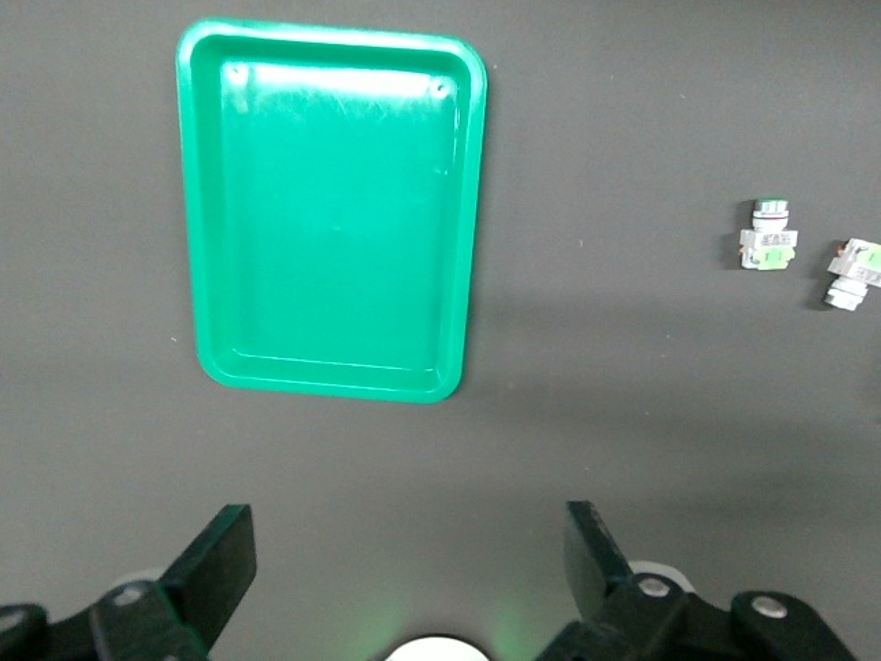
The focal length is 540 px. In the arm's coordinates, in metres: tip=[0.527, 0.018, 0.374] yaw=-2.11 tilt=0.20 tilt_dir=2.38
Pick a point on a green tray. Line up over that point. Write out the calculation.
Green tray: at (332, 141)
Going straight down, the gripper lands at: (449, 297)
Gap right in the image: about -0.105 m
Gap up in the image: about 0.143 m
Image right, in the arm's axes = (cos(yaw), sin(yaw)) = (cos(-2.11), sin(-2.11)) = (-0.513, -0.858)
Image up, in the arm's axes = (-sin(yaw), cos(yaw)) = (0.858, -0.513)
Move = gap right * image right + gap up * image up = -0.105 * (-0.513, -0.858) + 0.143 * (0.858, -0.513) = (0.177, 0.017) m
Goal = tip + move = (0.527, 0.018) + (0.177, 0.017) = (0.704, 0.035) m
Length of the move = sqrt(0.177^2 + 0.017^2) = 0.178 m
Lined up before moving (within 0.02 m)? 0.178 >= 0.02, so no
